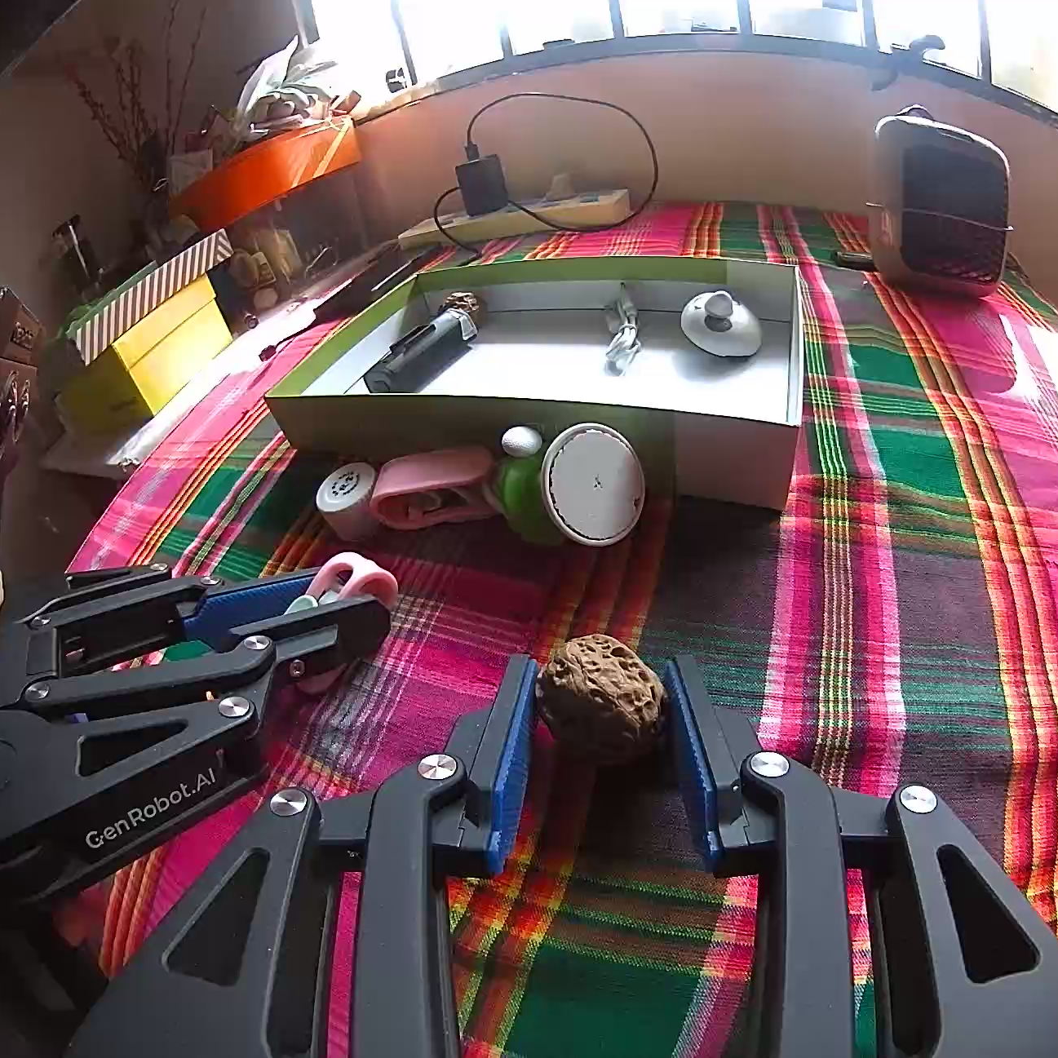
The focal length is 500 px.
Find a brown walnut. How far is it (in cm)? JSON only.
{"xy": [599, 706], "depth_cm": 10.1}
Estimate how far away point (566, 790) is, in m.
0.114
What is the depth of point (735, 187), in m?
0.454
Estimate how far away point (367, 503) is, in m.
0.172
